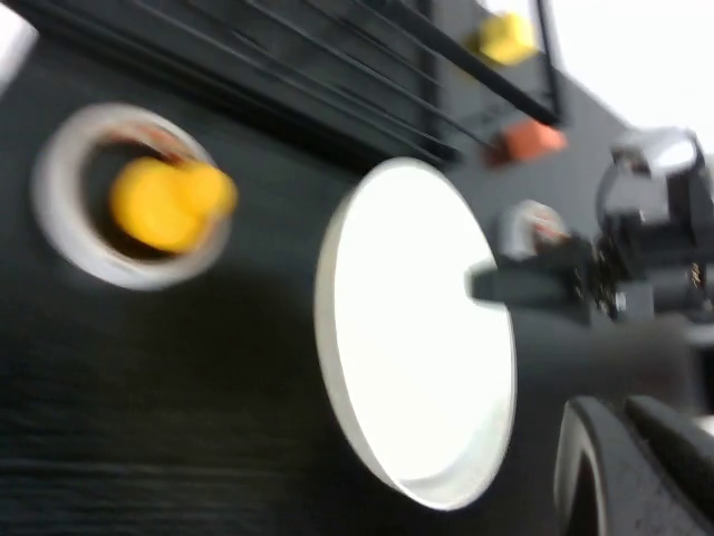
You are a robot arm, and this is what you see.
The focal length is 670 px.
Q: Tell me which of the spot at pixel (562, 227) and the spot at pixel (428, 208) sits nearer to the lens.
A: spot at pixel (428, 208)
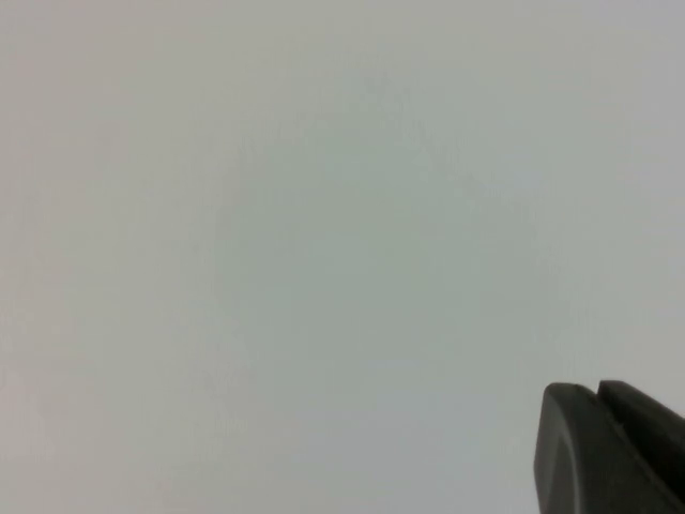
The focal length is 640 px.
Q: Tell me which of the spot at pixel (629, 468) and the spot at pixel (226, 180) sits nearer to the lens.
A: spot at pixel (629, 468)
